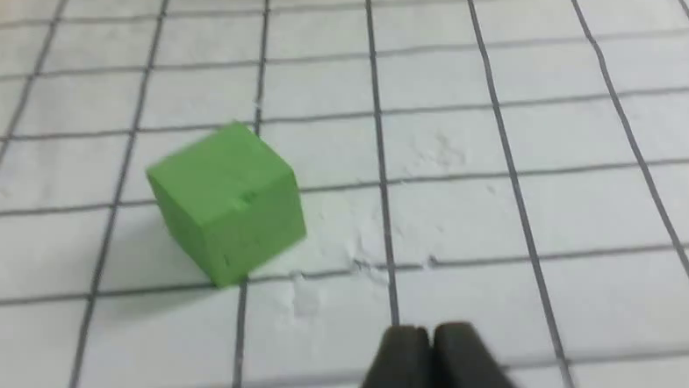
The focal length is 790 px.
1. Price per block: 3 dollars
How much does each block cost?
3 dollars
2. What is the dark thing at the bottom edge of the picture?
It looks like the tips of the gripper's fingers.
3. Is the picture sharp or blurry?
Somewhat blurry
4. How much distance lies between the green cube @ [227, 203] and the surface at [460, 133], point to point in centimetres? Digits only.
10.0
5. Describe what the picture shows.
A green cube sits on a white surface marked with a grid of dark lines, with dark gripper tips showing at the bottom edge.
